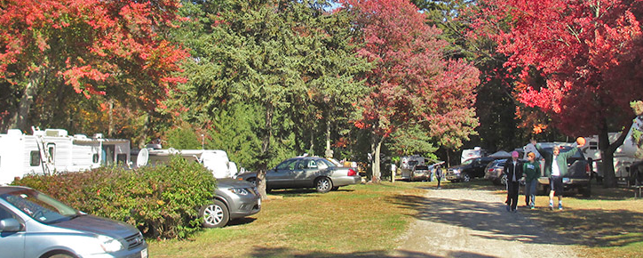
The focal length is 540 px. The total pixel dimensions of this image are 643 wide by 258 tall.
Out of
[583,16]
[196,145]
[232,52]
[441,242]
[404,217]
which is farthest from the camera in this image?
[196,145]

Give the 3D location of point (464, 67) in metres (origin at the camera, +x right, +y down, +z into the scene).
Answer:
(8.25, -3.54, 31.14)

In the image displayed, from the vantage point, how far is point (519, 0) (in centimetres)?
2240

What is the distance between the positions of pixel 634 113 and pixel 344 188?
38.4 ft

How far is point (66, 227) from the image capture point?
6.50 meters

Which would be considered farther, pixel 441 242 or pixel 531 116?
pixel 531 116

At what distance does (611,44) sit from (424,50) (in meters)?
12.0

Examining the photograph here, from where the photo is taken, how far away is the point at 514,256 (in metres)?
8.08

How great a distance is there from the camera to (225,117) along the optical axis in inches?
1136

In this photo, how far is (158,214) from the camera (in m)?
9.36

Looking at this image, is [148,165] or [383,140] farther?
[383,140]

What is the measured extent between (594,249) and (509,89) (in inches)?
1185

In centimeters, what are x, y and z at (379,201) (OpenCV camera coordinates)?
(181, 225, 1685)

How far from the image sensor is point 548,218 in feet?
40.6

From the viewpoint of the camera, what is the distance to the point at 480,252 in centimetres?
844

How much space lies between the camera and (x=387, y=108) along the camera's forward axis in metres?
27.8

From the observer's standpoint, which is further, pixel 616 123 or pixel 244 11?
pixel 616 123

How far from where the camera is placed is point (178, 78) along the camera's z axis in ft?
54.2

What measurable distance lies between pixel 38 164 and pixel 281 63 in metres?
7.15

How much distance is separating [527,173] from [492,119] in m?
30.0

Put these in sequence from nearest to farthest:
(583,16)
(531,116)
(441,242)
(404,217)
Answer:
(441,242) < (404,217) < (583,16) < (531,116)

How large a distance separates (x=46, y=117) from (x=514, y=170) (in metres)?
19.5

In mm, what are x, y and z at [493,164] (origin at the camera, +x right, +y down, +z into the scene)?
(8694, 1776, 27301)
